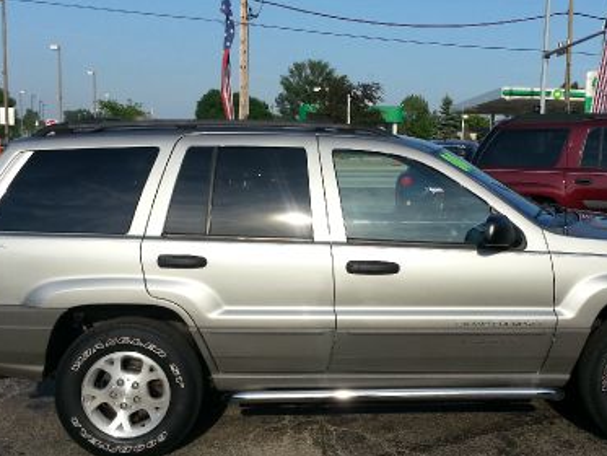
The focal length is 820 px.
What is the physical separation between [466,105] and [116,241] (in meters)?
57.6

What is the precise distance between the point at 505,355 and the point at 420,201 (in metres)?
0.95

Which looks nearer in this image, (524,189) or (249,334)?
(249,334)

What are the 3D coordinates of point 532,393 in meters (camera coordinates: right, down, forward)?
(1.24, 0.89, 4.37)

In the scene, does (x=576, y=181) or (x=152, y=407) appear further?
(x=576, y=181)

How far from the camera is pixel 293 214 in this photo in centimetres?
435

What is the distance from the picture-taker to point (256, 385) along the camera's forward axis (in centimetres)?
443

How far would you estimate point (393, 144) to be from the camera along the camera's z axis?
4521 millimetres

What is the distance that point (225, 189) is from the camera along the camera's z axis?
4433 mm

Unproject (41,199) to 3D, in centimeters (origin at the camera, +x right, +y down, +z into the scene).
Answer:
(-141, -15, 450)

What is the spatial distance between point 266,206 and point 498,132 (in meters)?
6.05

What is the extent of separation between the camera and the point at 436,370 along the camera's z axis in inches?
172

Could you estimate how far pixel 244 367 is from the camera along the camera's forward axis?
4.39m

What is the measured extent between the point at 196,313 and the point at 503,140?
6.41 m

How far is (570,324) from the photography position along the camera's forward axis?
14.1 feet

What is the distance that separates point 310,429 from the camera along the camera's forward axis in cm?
480

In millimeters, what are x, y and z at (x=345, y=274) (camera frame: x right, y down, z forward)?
(221, 241, 4254)

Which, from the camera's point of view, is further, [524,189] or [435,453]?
[524,189]

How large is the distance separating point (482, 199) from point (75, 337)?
2.39 m

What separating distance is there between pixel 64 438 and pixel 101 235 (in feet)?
4.22

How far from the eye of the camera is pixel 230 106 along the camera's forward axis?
21725 millimetres
